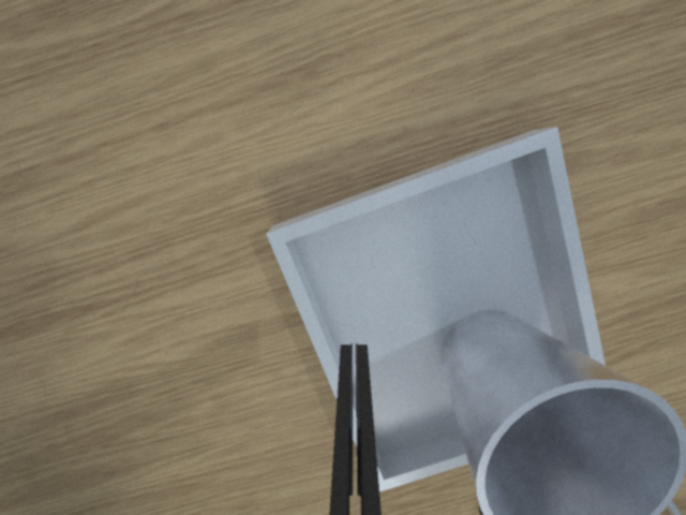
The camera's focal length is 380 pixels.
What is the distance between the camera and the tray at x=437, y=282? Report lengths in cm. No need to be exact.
21 centimetres
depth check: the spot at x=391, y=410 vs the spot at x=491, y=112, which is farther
the spot at x=391, y=410
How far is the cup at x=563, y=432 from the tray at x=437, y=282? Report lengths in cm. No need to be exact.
9 centimetres
